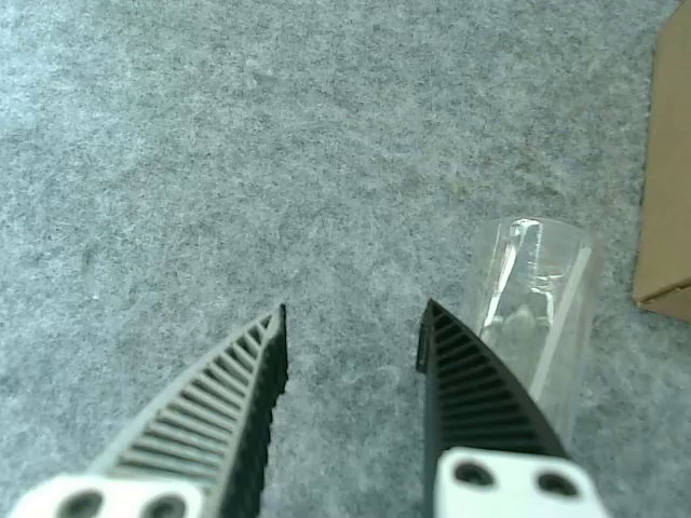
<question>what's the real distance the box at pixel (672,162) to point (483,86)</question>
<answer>I get 0.082 m.</answer>
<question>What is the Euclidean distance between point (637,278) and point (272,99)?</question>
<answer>~0.163 m</answer>
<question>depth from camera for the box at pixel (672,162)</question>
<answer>Approximately 0.188 m.</answer>
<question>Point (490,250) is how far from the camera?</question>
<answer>Roughly 0.191 m from the viewpoint.</answer>
